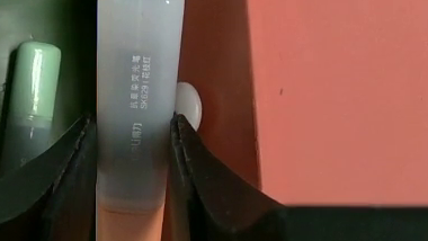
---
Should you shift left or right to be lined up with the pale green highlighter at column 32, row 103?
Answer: Measured against the claw, the pale green highlighter at column 32, row 103 lies left.
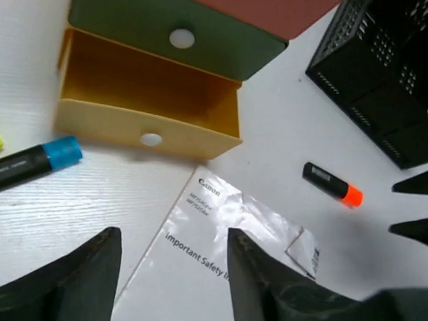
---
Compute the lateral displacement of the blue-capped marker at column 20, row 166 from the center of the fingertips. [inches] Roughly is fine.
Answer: Taken left-right from the claw, the blue-capped marker at column 20, row 166 is located 6 inches to the left.
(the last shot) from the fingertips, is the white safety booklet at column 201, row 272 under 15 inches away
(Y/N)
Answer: Y.
